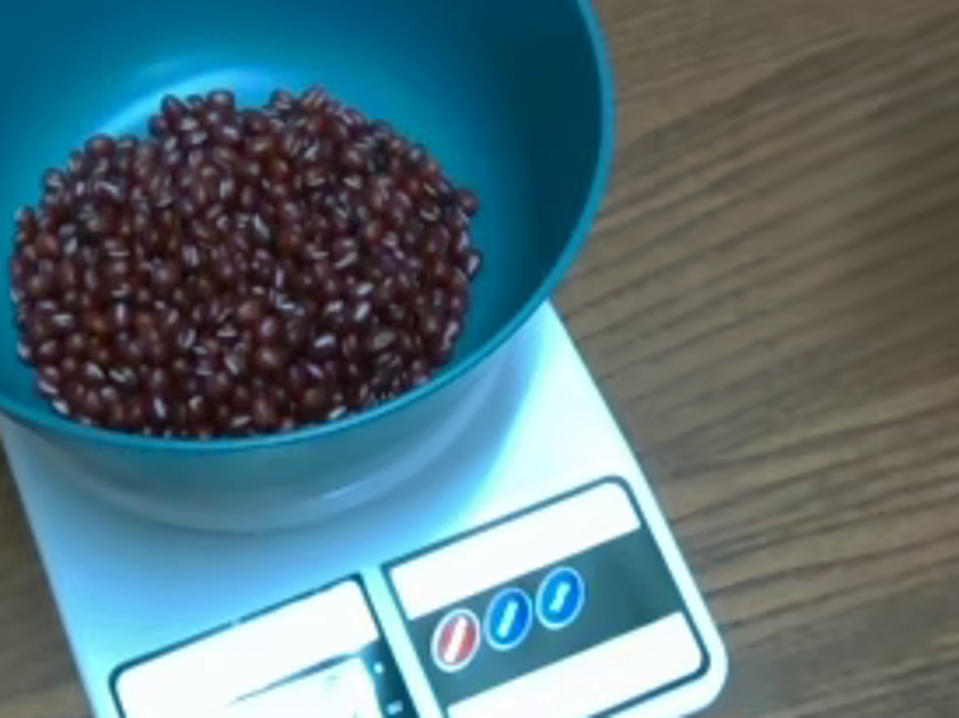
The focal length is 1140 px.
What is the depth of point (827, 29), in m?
0.373
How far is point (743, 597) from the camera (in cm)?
30.5
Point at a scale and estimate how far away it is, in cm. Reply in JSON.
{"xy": [355, 667], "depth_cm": 28.1}
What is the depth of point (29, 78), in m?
0.293
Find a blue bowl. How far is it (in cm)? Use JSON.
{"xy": [64, 5], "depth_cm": 29.0}
